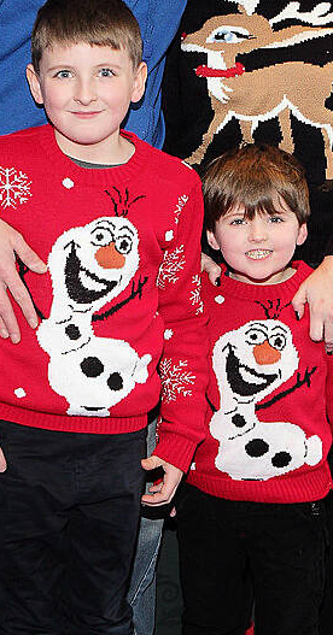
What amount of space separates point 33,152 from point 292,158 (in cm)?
41

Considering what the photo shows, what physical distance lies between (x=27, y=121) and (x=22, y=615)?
2.34ft

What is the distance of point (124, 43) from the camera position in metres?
1.45

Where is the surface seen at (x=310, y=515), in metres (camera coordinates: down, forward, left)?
(0.30, 1.66, -0.22)

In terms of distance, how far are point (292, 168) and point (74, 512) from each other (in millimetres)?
598

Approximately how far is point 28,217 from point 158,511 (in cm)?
54

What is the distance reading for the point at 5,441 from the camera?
151 centimetres

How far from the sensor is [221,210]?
63.6 inches

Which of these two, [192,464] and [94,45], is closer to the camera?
[94,45]

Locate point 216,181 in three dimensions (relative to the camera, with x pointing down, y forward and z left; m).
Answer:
(-0.20, 1.61, -0.07)

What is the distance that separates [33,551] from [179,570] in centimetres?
48

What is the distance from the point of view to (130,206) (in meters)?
1.50

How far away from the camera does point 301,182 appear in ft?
5.30

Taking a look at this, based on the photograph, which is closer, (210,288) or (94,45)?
(94,45)

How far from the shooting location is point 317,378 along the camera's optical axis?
1653mm

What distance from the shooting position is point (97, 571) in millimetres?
1547

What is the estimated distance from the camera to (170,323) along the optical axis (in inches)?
64.3

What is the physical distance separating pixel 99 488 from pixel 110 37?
0.62 metres

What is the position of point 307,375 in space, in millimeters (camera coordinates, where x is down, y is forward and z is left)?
(87, 1641, -212)

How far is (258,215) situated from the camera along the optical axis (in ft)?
5.22

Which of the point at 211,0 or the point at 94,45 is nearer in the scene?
the point at 94,45
